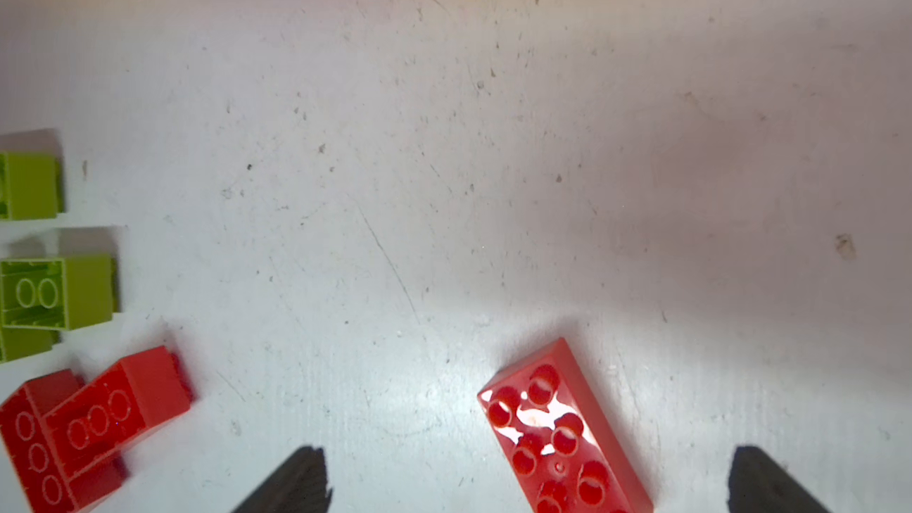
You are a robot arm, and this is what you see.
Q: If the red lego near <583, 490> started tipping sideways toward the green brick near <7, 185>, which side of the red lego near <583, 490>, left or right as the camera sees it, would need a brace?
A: left
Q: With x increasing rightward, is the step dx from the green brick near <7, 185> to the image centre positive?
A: yes
